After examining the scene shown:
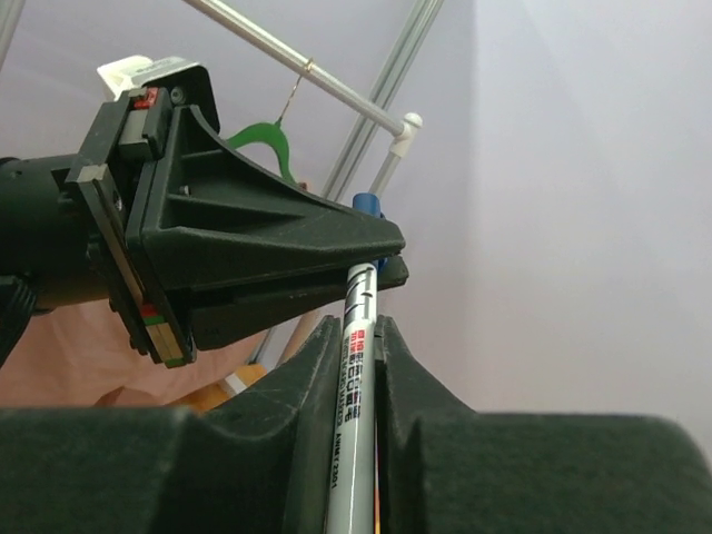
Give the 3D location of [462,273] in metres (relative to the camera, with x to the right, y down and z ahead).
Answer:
(0.176, 0.010, 0.782)

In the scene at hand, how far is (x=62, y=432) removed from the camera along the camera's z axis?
35mm

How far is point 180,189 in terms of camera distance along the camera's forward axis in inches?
6.81

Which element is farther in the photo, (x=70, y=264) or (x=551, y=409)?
(x=551, y=409)

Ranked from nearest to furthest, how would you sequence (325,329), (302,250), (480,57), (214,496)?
1. (214,496)
2. (325,329)
3. (302,250)
4. (480,57)

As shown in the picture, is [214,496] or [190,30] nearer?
[214,496]

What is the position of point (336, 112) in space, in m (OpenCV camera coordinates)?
(-0.034, -0.275, 0.853)

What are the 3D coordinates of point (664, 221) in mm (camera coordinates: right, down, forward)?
(415, -61, 619)

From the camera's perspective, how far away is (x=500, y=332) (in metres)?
0.736

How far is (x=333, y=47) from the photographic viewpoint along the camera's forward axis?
0.768m

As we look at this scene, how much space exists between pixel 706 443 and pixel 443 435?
725 mm

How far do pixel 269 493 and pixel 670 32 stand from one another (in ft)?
2.642

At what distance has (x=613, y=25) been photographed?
0.675 m

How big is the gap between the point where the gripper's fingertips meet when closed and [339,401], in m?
0.037

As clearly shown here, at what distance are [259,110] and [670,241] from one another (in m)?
0.609

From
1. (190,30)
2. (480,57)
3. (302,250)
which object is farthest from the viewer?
(480,57)

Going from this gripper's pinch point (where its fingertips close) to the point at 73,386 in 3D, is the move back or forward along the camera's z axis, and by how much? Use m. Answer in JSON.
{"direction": "forward", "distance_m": 0.341}

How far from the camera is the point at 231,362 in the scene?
2.468 ft

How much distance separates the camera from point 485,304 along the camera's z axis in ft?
2.474

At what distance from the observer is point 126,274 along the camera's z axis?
0.150m

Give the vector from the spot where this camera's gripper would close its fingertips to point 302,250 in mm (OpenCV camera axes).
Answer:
(-18, -24, 4)

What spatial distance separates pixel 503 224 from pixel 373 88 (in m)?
0.350

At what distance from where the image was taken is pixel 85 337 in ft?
1.488

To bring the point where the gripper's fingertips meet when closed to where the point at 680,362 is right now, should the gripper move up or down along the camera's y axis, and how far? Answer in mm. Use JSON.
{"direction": "down", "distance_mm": 105}

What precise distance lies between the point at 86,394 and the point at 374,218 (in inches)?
18.60

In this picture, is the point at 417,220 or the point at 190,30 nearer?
the point at 190,30

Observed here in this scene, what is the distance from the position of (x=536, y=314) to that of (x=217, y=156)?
2.044ft
